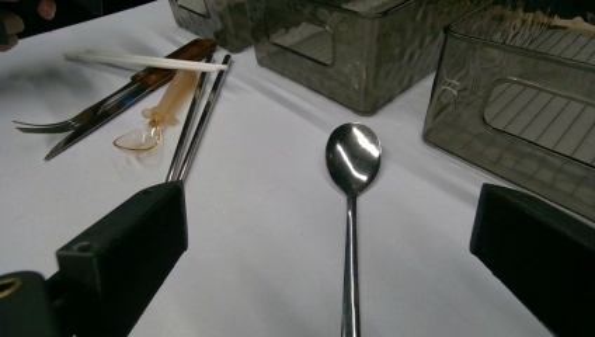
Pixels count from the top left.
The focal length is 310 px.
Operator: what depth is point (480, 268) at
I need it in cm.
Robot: 15 centimeters
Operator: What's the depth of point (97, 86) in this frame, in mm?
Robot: 319 millimeters
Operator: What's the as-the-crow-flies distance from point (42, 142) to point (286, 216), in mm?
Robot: 230 millimeters
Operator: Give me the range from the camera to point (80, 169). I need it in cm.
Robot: 23 centimeters
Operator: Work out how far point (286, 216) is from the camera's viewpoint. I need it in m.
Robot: 0.18 meters
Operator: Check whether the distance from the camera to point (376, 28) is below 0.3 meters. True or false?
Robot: true
